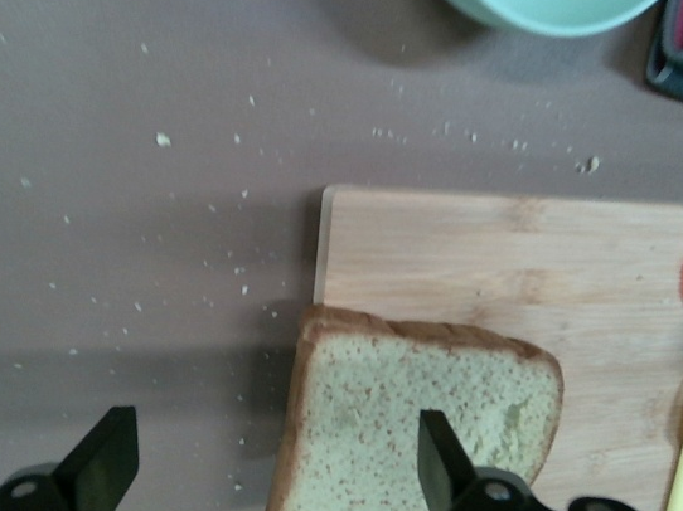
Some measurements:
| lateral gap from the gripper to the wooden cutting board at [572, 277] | Right by 14.5 cm |
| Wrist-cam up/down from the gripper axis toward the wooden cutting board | Up |
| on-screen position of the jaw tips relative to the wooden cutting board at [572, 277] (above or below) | Below |
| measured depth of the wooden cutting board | 25.0 cm |
